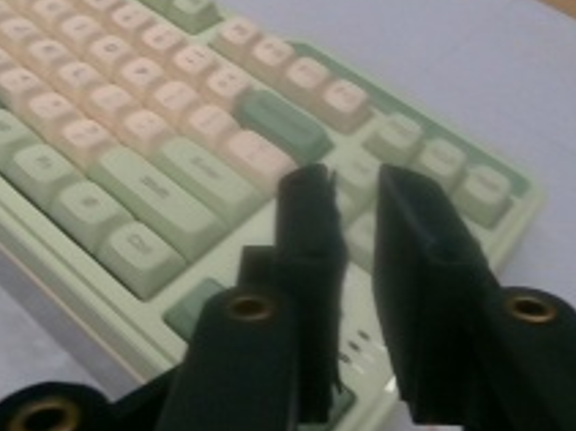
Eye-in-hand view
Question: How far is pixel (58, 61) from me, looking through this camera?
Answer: 23.2cm.

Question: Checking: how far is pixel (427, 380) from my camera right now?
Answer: 7.9cm.

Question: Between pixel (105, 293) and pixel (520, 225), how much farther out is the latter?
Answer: 3.9cm.

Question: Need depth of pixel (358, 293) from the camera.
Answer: 18.9cm.

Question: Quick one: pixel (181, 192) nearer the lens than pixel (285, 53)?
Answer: Yep.

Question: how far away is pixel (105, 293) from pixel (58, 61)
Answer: 10.5cm.

